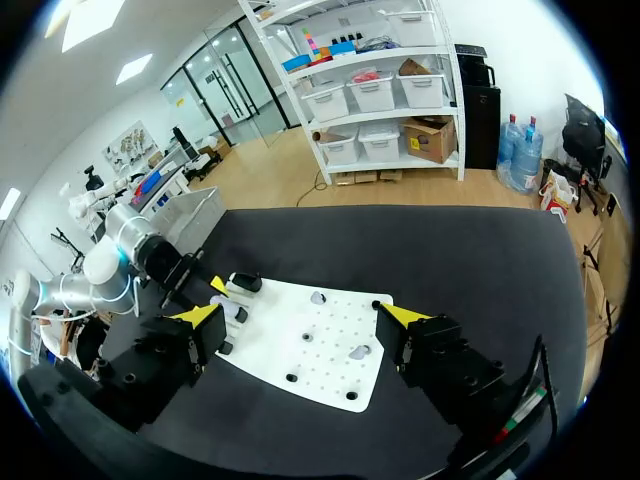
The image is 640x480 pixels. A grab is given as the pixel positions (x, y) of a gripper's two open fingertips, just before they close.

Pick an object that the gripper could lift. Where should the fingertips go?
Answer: [[319, 317], [322, 284]]

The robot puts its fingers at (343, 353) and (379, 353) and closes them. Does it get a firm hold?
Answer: No

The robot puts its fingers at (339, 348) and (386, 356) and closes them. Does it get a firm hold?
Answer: No

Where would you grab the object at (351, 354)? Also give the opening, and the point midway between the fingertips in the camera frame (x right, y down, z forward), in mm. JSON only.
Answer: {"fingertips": [[353, 342], [369, 364]], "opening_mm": 36, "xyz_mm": [64, 144, 218]}

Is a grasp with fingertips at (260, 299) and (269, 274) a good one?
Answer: Yes

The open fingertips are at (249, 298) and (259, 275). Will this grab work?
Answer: Yes

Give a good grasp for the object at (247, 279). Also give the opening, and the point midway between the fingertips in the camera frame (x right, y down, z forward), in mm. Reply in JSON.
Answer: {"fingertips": [[253, 298], [263, 276]], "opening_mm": 43, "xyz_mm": [-82, 90, 341]}

